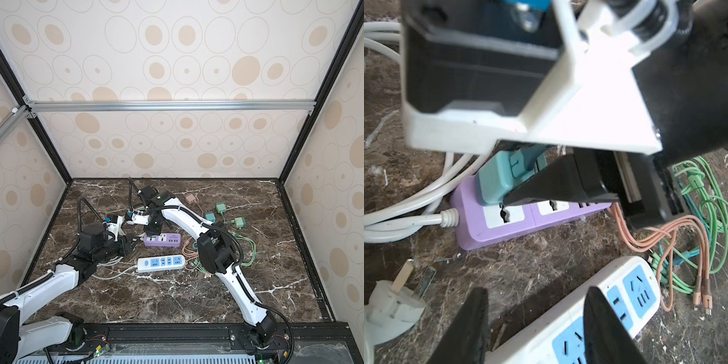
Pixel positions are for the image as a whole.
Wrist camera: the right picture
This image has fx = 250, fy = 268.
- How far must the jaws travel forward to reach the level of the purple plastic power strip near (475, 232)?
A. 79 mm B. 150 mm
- A.
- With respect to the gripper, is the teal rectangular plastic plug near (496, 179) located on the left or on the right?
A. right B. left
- B.
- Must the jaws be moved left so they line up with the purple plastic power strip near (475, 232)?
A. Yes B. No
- A.
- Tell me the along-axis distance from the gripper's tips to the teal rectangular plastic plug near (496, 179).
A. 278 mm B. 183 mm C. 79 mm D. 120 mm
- C.
